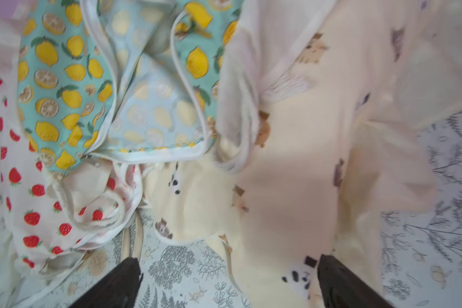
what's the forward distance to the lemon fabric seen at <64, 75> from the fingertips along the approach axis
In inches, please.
7.4 in
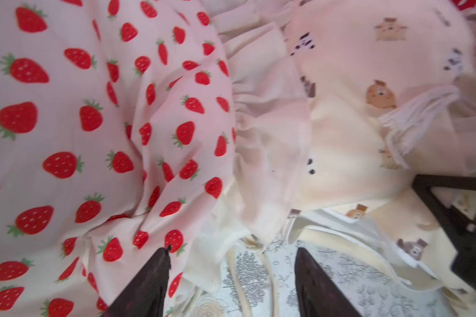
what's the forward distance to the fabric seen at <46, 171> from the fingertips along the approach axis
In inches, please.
1.6 in
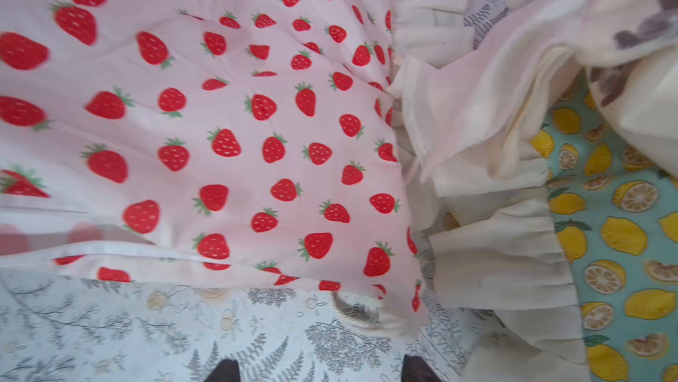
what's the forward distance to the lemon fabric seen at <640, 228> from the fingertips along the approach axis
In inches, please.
3.9 in
